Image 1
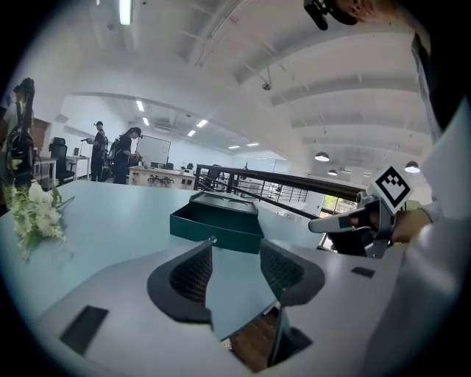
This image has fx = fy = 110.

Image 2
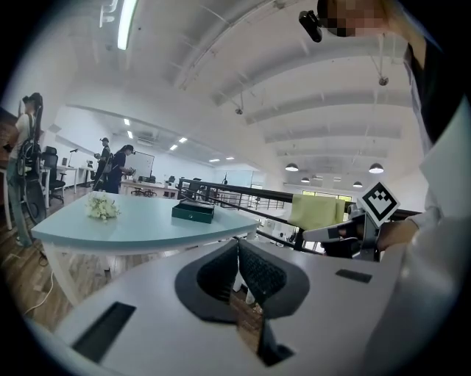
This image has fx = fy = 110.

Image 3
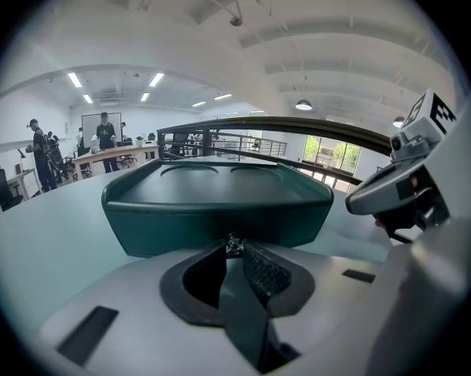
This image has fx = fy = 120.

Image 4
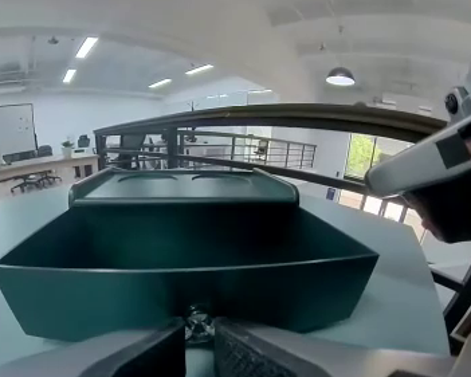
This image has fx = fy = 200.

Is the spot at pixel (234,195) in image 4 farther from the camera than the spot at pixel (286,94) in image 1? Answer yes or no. No.
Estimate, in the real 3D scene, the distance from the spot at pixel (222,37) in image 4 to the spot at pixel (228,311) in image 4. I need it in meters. 3.91
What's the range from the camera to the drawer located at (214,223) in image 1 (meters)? 0.37
